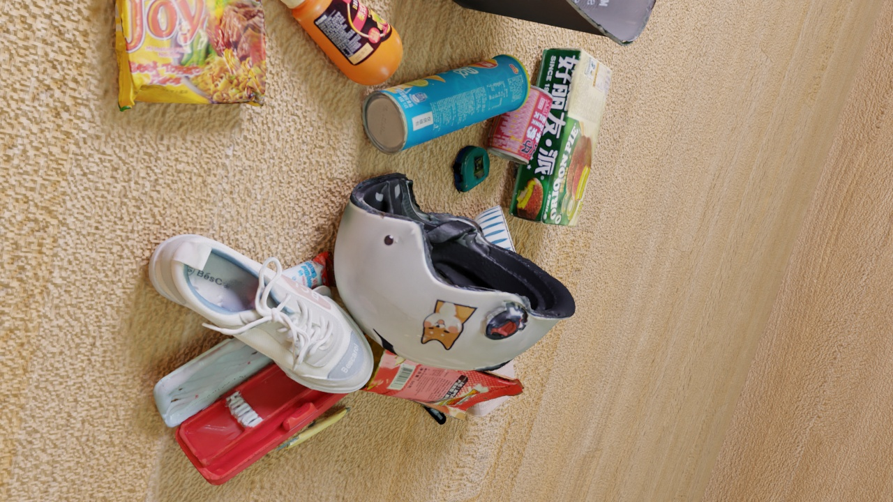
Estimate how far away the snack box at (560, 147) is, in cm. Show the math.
Edges: (580, 49), (543, 222)
True size across the view ≈ 25.3 cm
Size in the image = sqrt((580 - 543)^2 + (222 - 49)^2) = 177 px
Focal length ≈ 640 px
Distance from the camera = focal length * true size / size in the image = 640 * 25.3 / 177 = 91.5 cm
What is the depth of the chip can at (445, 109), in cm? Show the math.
Edges: (364, 128), (529, 80)
True size across the view ≈ 19.9 cm
Size in the image = sqrt((529 - 364)^2 + (128 - 80)^2) = 172 px
Distance from the camera = focal length * true size / size in the image = 640 * 19.9 / 172 = 74.0 cm
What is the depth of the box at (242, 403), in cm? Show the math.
Edges: (203, 478), (343, 394)
True size across the view ≈ 16.5 cm
Size in the image = sqrt((343 - 203)^2 + (478 - 394)^2) = 163 px
Distance from the camera = focal length * true size / size in the image = 640 * 16.5 / 163 = 64.8 cm
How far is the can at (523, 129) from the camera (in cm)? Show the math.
Edges: (536, 86), (504, 157)
True size across the view ≈ 10.4 cm
Size in the image = sqrt((536 - 504)^2 + (157 - 86)^2) = 78 px
Distance from the camera = focal length * true size / size in the image = 640 * 10.4 / 78 = 85.3 cm
